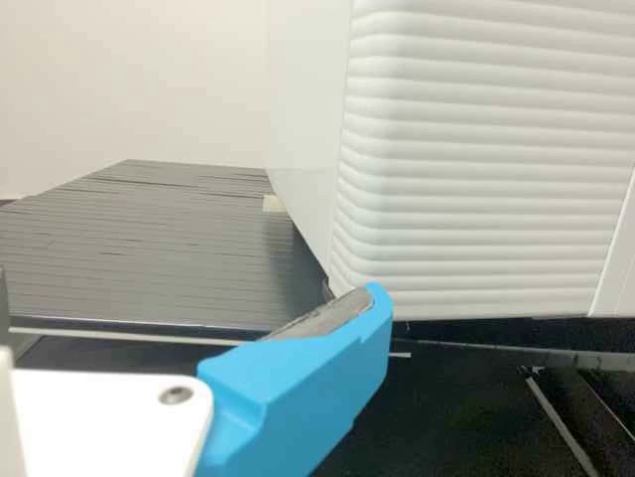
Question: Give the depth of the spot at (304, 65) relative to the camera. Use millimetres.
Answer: ~311 millimetres.

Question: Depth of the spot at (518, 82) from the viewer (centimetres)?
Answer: ~18 centimetres.

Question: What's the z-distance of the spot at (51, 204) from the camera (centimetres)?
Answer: ~52 centimetres.

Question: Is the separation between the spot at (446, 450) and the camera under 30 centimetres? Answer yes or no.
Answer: No.

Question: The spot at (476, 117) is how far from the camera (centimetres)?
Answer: ~18 centimetres.

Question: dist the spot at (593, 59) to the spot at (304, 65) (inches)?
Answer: ~7 inches.

